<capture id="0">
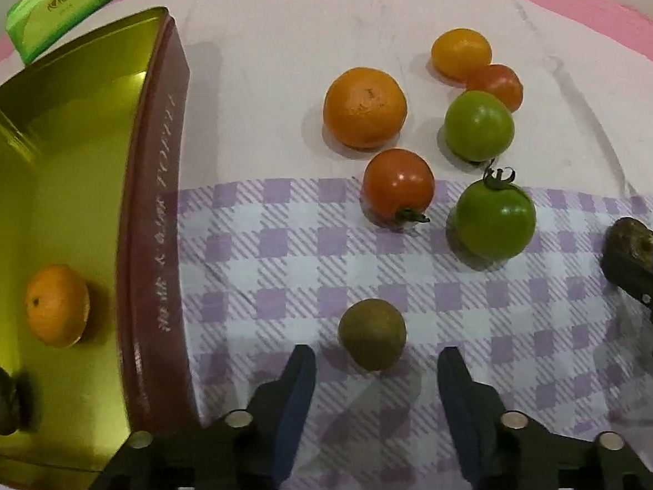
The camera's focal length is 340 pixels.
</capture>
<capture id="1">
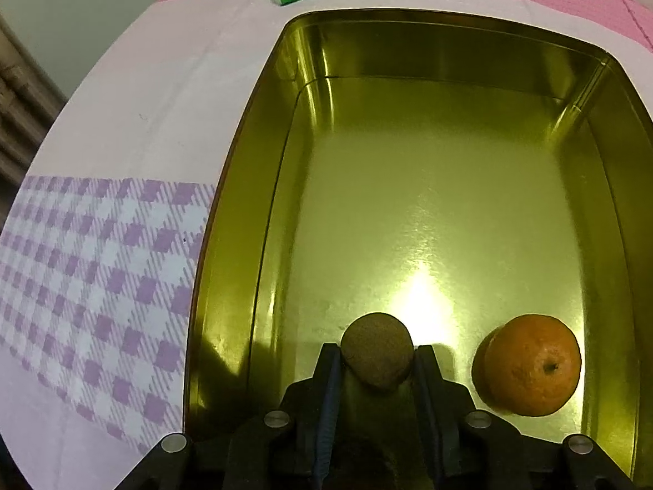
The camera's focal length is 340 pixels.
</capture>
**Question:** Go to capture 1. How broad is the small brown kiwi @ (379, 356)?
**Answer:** 2.6 centimetres

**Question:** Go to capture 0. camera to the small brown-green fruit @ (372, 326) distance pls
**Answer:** 11.9 centimetres

